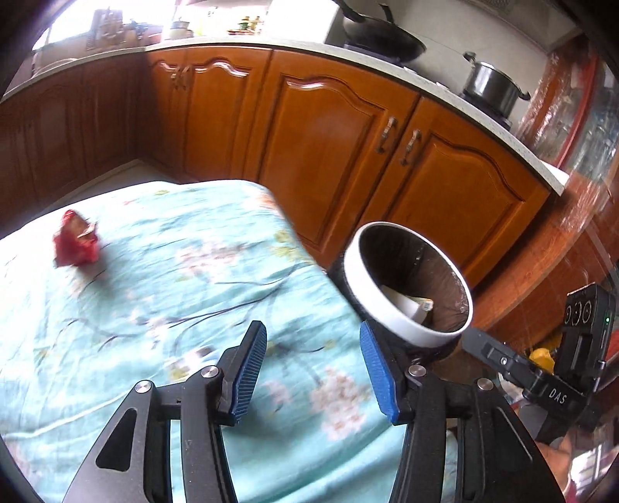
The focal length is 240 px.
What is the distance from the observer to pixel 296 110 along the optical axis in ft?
2.000

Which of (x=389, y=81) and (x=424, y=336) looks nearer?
(x=424, y=336)

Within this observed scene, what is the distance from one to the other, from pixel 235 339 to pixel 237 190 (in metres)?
0.239

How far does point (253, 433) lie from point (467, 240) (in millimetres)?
718

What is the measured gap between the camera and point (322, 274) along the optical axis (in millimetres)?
282

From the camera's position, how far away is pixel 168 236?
9.81 inches

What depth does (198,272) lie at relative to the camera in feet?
0.759

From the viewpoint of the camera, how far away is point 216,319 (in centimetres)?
20.4

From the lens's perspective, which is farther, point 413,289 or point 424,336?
point 413,289

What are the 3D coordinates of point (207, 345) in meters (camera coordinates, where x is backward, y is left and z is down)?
(-0.184, 0.092, 0.069)

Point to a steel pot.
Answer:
[491,87]

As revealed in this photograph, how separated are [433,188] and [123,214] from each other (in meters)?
0.693

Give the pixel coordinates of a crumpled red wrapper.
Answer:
(76, 245)

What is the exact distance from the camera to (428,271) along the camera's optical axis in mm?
387

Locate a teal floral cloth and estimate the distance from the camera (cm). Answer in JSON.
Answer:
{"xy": [155, 310], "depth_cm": 18.7}

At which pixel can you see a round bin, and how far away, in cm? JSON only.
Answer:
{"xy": [390, 322], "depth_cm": 23.8}

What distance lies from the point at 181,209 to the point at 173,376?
0.223 m

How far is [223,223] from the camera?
0.292 m

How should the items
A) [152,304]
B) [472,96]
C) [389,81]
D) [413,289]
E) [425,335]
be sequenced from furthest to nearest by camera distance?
[472,96] > [389,81] > [413,289] > [425,335] > [152,304]

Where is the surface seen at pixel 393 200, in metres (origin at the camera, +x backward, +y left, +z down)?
(-0.655, -0.232, -0.188)

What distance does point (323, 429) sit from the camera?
16.0 centimetres
